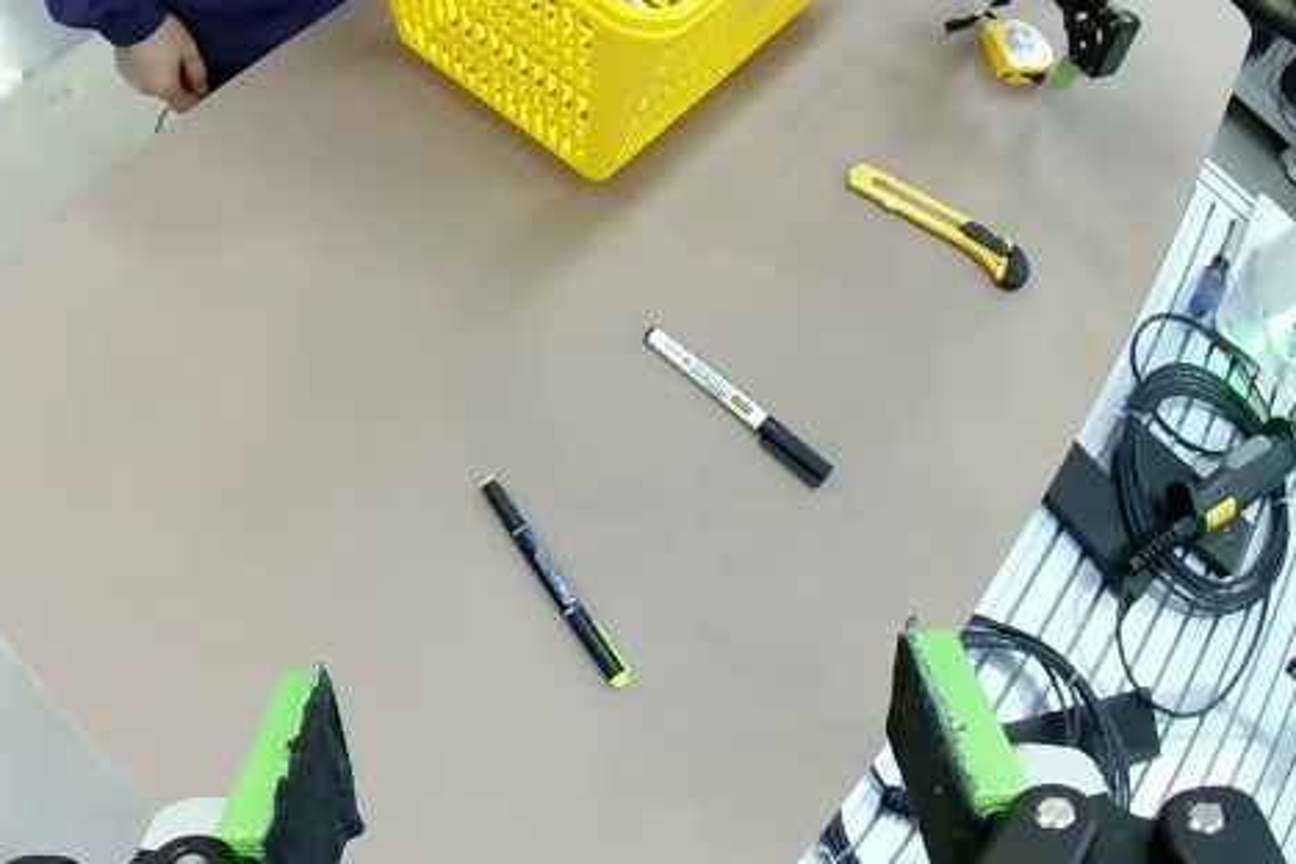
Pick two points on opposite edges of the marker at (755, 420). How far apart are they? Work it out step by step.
True size ~ 13.7 cm
Opposite edges: (648, 331), (824, 478)
Size in the image = sqrt((824 - 648)**2 + (478 - 331)**2) = 229 px
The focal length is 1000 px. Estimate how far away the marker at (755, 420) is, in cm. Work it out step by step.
Distance = focal length * true size / size in the image = 1000 * 13.7 / 229 = 59.8 cm
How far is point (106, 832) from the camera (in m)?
1.183
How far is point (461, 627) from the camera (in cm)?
51.7
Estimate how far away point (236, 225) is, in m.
0.613
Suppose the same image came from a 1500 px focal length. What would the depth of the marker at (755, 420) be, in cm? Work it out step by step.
Distance = focal length * true size / size in the image = 1500 * 13.7 / 229 = 89.7 cm
